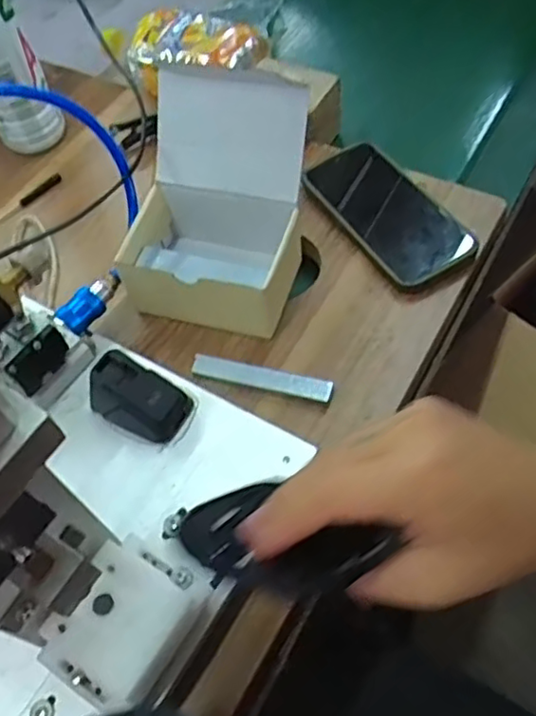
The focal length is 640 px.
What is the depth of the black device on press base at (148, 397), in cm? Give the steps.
Endpoints: (91, 369), (183, 425)
Actual size: about 7.4 cm
Size in the image = sqrt((183 - 91)^2 + (425 - 369)^2) = 108 px
Distance from the camera = focal length * actual size / size in the image = 640 * 7.4 / 108 = 43.9 cm
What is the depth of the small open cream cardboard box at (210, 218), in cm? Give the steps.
Endpoints: (214, 68), (214, 328)
Actual size: about 19.9 cm
Size in the image = 328 - 68 = 260 px
Distance from the camera = focal length * actual size / size in the image = 640 * 19.9 / 260 = 49.0 cm
